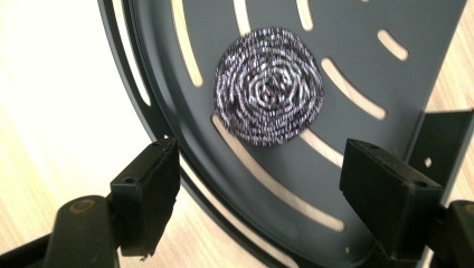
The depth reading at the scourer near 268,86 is 124 mm.
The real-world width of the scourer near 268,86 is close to 58 mm.
